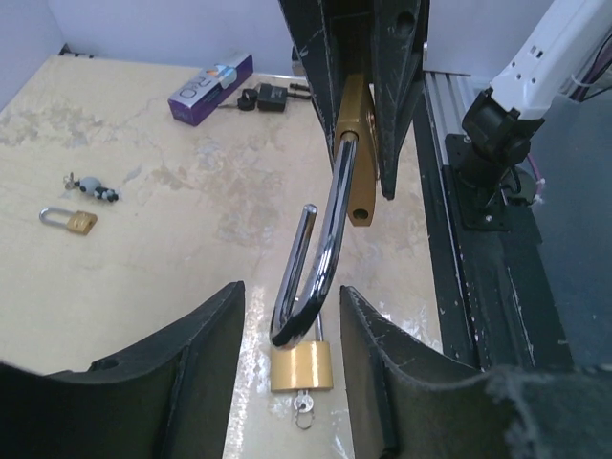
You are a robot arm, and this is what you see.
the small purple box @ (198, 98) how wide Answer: The real-world width of the small purple box @ (198, 98) is close to 2.3 in.
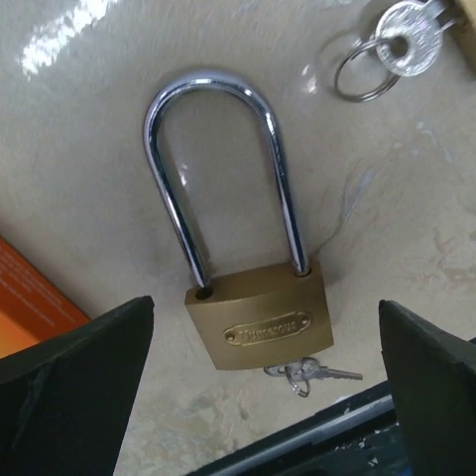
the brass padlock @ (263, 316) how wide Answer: The real-world width of the brass padlock @ (263, 316) is close to 1.8 in.
